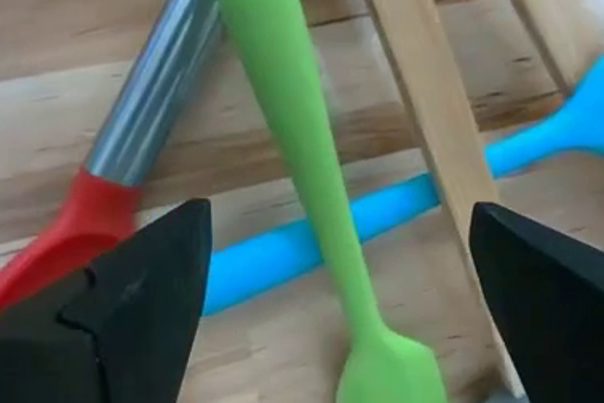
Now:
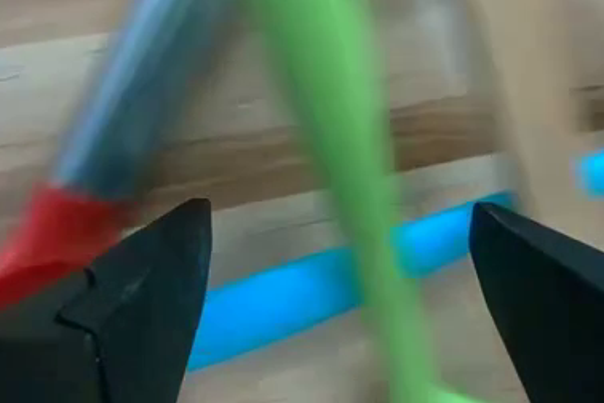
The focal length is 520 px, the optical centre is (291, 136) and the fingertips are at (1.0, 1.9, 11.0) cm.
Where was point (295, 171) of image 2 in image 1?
[270, 163]
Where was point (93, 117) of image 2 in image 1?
[117, 127]
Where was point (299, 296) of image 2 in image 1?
[276, 257]
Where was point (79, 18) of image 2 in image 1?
[104, 50]
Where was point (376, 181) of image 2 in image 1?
[334, 173]
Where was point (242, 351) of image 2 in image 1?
[229, 304]
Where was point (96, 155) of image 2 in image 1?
[120, 156]
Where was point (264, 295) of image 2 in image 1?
[250, 256]
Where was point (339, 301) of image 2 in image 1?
[307, 260]
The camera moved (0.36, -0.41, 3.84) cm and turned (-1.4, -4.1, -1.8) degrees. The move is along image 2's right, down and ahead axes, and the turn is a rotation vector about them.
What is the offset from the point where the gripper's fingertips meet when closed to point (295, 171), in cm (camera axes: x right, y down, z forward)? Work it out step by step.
In image 1: (270, 163)
Lens distortion: small
With the camera's turn undone = (270, 163) rotated by (1.4, 4.1, 1.8) degrees = (307, 150)
Shift in y = 150 − 171 = -21 px
Pixels from centre = 150 − 136 = 14 px
Depth = (focal length × move down − pixels from centre × move ahead) / shift = (520 × (-0.41) − 14 × 3.84) / (-21) = (-213.2 − 53.76) / (-21) = -266.96 / (-21) = 12.7 cm
Right of the camera = (x − centre x) × depth / focal length = (295 − 291) × 12.7 / 520 = 0.1 cm
Down from the camera = (y − centre y) × depth / focal length = (171 − 136) × 12.7 / 520 = 0.9 cm
From the fingertips = (right, down, depth) − fingertips = (0.1, 0.9, 12.7) − (1.0, 1.9, 11.0) = (-0.9, -1.0, 1.7) cm
Would the fingertips close on that exact spot? no
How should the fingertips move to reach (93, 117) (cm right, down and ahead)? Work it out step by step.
In image 1: (117, 127)
Lens distortion: small
With the camera's turn undone = (117, 127) rotated by (1.4, 4.1, 1.8) degrees = (158, 110)
Shift in x = 158 − 93 = 65 px
Pixels from centre = 158 − 291 = -133 px
Depth = (focal length × move right − pixels from centre × move ahead) / shift = (520 × 0.36 − (-133) × 3.84) / 65 = (187.2 − (-510.72)) / 65 = 697.92 / 65 = 10.7 cm
Right of the camera = (x − centre x) × depth / focal length = (93 − 291) × 10.7 / 520 = -4.1 cm
Down from the camera = (y − centre y) × depth / focal length = (117 − 136) × 10.7 / 520 = -0.4 cm
From the fingertips = (right, down, depth) − fingertips = (-4.1, -0.4, 10.7) − (1.0, 1.9, 11.0) = (-5.1, -2.3, -0.3) cm
Would the fingertips close on that exact spot? no
